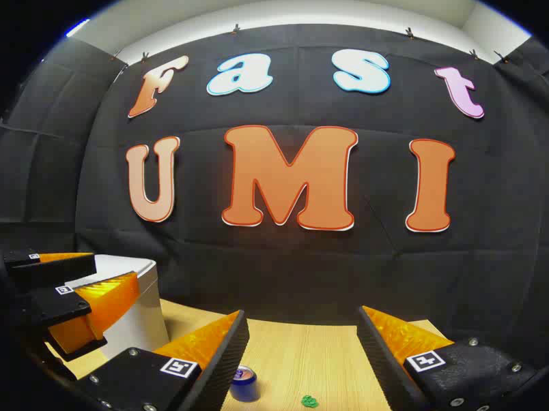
- What's the range from the camera to the bench at column 293, row 354?
- 478 millimetres.
- From this vantage point, how far off is pixel column 430, row 194?
- 524 millimetres.
- Where along the depth axis is pixel column 224, row 307, counting from the camera?
- 669 millimetres.
